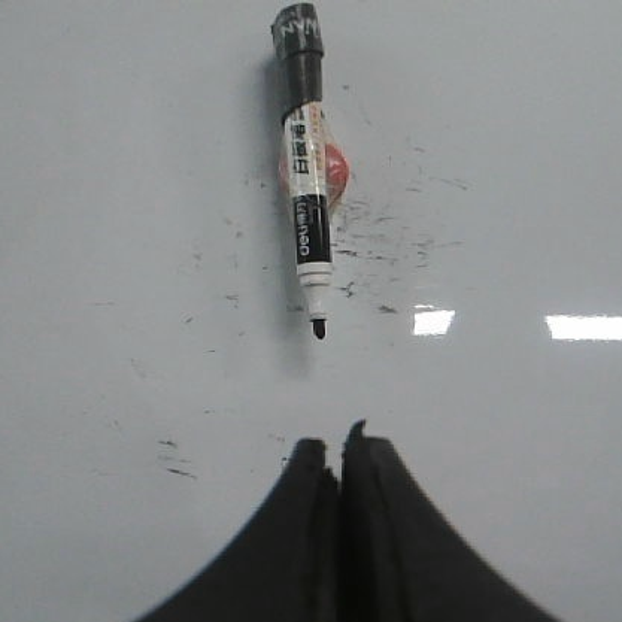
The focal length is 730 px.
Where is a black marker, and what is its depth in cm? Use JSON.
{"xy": [297, 44], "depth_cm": 29.6}
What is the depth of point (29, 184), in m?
0.322
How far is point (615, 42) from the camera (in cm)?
32.5
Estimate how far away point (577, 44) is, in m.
0.325
